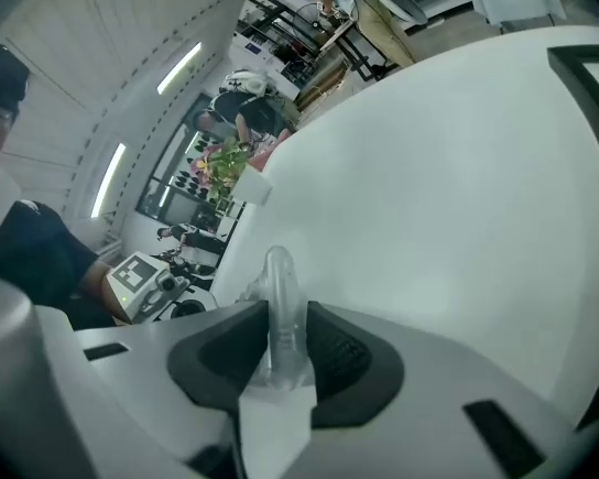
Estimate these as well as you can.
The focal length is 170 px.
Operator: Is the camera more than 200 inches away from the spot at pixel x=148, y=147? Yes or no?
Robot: no
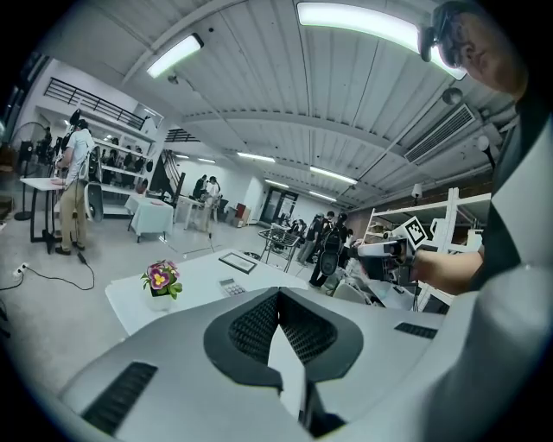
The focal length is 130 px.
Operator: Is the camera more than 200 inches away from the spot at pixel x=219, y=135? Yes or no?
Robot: no
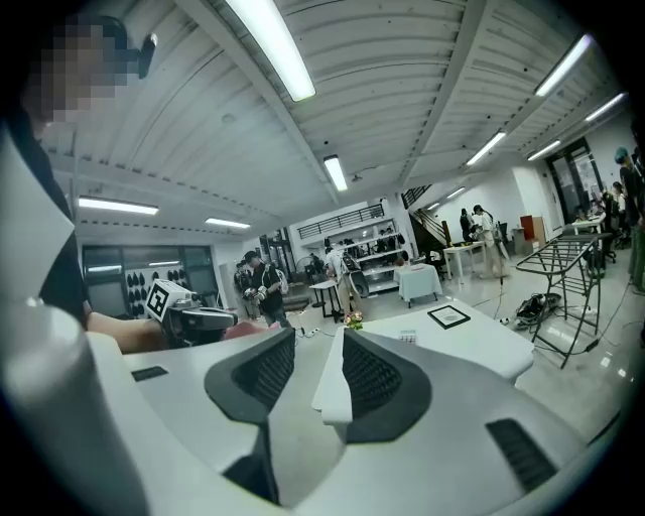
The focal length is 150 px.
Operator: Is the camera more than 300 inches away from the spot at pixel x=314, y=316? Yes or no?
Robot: no
